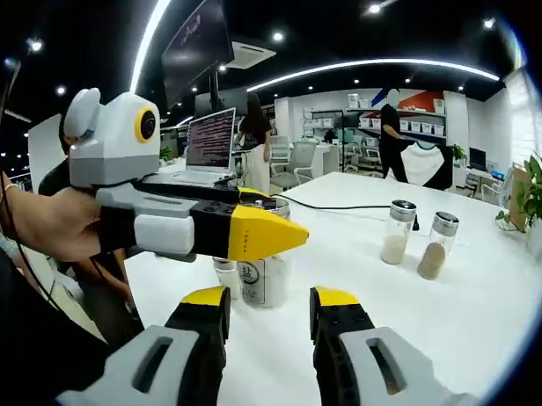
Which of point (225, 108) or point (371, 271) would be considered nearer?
point (371, 271)

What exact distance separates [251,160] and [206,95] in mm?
931

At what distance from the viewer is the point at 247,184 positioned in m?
2.241

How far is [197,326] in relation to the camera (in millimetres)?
61

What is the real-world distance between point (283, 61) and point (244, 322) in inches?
178.52

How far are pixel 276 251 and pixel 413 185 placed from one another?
3.487ft

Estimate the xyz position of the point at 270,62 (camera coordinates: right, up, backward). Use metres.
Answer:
(-0.002, 3.157, -3.286)

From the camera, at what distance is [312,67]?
3336mm

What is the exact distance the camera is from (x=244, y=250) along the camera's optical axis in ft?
0.311

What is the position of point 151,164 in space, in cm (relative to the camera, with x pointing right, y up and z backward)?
(-10.2, 3.3, -13.2)

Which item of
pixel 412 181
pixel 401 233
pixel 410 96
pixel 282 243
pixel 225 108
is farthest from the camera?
pixel 410 96

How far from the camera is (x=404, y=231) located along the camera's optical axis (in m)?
0.277

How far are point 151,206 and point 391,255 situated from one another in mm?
389

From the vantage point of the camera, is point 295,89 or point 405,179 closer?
point 405,179

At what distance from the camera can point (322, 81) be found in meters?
4.753

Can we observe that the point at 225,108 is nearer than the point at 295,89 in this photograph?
Yes

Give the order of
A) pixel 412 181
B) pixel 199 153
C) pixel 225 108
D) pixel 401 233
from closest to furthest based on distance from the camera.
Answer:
1. pixel 401 233
2. pixel 199 153
3. pixel 412 181
4. pixel 225 108

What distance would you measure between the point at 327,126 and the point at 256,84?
2.452 meters

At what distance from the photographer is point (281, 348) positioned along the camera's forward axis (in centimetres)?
18.3

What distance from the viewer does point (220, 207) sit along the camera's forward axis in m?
0.098

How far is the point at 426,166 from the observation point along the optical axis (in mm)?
811

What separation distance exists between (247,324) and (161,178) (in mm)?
222

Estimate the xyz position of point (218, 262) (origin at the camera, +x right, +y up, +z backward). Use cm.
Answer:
(-7.5, -8.5, -24.8)
